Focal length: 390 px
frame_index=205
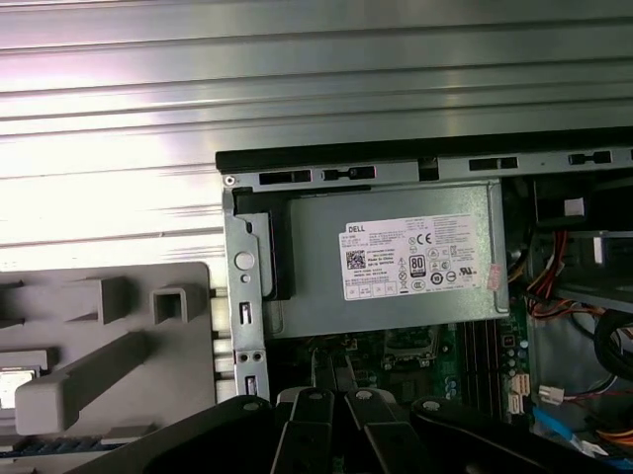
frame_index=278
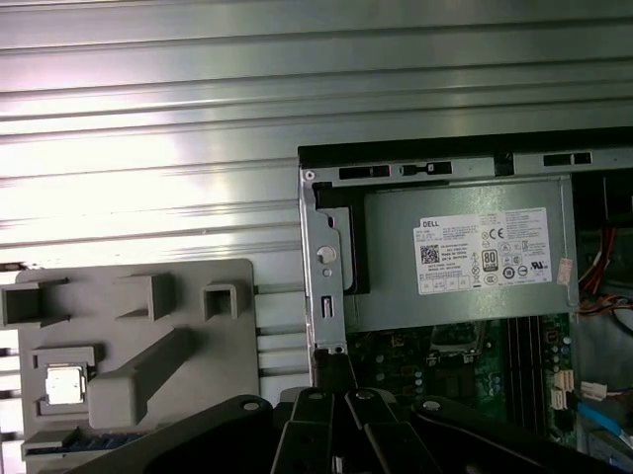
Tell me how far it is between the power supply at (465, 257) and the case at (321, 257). 3.3in
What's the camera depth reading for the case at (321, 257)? 8.0in
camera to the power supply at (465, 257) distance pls 8.6in
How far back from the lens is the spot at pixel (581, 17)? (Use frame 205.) 14.9in
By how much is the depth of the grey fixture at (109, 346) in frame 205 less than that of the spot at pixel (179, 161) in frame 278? 2.4in
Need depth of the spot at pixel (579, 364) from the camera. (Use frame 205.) 15.2in
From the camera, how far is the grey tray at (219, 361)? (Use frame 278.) 14.4in
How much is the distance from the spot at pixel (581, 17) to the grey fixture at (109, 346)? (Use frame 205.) 20.7in
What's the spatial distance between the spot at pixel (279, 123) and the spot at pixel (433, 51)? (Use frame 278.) 6.4in
